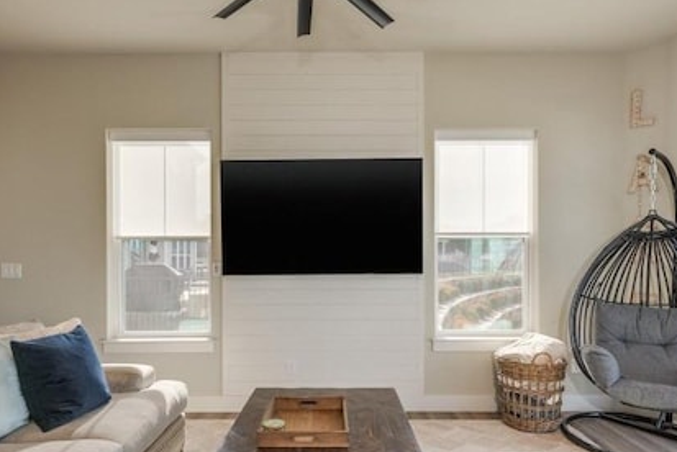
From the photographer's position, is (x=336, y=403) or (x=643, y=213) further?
(x=643, y=213)

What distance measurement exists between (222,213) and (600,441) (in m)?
3.16

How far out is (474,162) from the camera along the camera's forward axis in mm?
4203

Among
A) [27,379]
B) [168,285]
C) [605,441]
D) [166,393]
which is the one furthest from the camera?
[168,285]

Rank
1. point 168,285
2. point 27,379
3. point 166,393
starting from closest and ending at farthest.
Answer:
point 27,379 → point 166,393 → point 168,285

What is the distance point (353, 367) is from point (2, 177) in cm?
326

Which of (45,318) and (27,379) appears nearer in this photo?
(27,379)

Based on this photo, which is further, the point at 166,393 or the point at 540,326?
the point at 540,326

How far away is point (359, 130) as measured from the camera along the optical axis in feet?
13.2

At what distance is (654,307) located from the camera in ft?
12.0

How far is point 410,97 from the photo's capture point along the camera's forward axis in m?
4.08

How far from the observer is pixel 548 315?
4.08 meters

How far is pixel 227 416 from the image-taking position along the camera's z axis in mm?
3777

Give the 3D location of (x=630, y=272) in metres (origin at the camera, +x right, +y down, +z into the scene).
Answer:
(2.30, 0.38, 4.02)

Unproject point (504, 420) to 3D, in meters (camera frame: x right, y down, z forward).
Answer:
(1.24, 1.48, 3.68)

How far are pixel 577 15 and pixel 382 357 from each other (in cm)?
283

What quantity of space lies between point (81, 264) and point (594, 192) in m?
4.24

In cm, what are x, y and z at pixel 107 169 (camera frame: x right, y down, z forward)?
(-189, -46, 393)

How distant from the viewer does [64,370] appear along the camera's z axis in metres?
2.27

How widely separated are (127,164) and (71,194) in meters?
0.51

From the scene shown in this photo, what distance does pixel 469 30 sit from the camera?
12.3 feet

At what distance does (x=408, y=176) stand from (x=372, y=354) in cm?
146

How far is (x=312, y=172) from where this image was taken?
3.86 m
